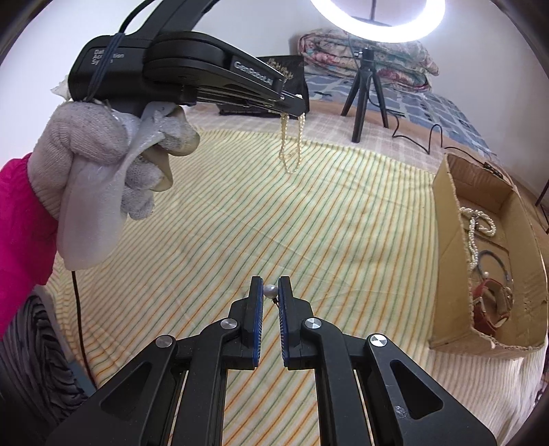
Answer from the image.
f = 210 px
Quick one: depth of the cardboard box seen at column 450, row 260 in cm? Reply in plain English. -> Maybe 15 cm.
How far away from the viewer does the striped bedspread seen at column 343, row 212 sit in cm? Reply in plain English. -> About 24 cm from the camera.
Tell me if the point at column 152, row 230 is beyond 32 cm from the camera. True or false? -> False.
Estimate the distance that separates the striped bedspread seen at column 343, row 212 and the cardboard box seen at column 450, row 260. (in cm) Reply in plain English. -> ~14 cm
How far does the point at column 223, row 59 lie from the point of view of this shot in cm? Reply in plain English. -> About 7 cm.
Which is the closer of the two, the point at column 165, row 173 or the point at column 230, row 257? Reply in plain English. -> The point at column 165, row 173, it seems.
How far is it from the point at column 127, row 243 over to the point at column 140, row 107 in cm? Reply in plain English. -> Around 21 cm.
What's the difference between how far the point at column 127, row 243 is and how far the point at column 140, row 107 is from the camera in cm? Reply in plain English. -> It's 15 cm farther away.
